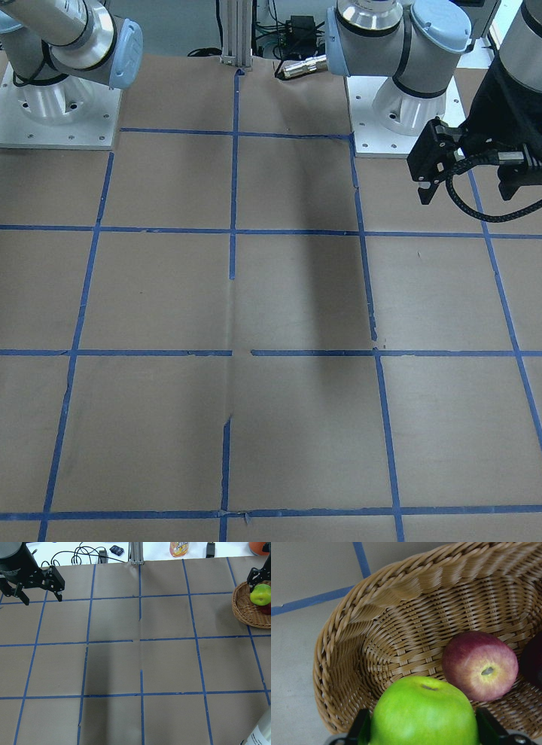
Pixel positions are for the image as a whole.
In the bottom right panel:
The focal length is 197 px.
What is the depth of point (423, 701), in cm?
13.9
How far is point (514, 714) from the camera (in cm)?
26.1
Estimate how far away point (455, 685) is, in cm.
20.6
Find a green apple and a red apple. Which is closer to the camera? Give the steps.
Green apple: at (423, 715), depth ≈ 13.3 cm
Red apple: at (480, 664), depth ≈ 19.0 cm
Comparison: 13.3 < 19.0
Closer to the camera: green apple
